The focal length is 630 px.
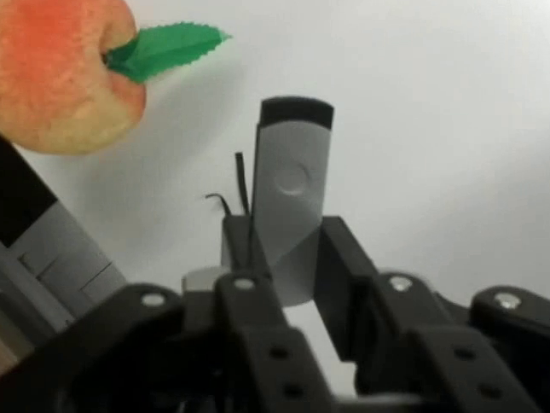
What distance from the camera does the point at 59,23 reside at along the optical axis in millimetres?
229

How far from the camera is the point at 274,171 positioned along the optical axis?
164 millimetres

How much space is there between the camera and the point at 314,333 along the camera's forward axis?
322mm

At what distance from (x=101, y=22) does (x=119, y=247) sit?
0.127 m

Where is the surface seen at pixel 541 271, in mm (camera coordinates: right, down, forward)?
(114, 29, 297)

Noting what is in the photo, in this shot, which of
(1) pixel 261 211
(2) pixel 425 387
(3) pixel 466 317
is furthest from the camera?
(1) pixel 261 211

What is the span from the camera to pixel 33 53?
22.6 cm

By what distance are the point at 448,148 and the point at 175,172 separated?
12.5 centimetres

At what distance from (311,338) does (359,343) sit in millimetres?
187

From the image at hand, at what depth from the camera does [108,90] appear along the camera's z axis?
0.781 ft

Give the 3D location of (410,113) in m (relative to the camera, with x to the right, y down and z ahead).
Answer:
(0.057, -0.040, 0.287)

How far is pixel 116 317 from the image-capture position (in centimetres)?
11.0

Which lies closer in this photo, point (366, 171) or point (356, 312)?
point (356, 312)

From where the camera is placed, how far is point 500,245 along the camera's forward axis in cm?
29.7

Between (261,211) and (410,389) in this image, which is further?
(261,211)

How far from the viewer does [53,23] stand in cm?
22.9

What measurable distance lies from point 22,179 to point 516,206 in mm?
1020

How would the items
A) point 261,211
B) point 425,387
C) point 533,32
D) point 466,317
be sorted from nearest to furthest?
point 425,387
point 466,317
point 261,211
point 533,32

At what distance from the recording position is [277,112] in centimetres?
16.4

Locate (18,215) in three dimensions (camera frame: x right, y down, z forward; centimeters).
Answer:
(-49.3, 1.7, 114.8)

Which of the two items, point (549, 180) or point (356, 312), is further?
point (549, 180)

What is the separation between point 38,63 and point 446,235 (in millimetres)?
192

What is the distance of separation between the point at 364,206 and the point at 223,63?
93 millimetres
